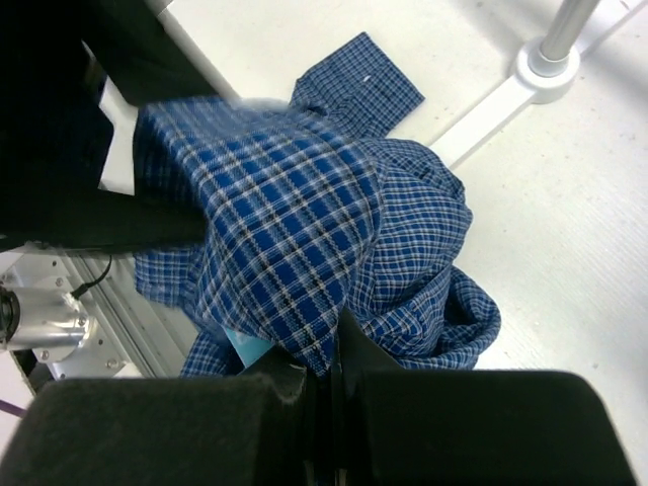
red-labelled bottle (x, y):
no red-labelled bottle in this image
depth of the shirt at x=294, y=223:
11.4 cm
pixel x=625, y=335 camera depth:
34.0 cm
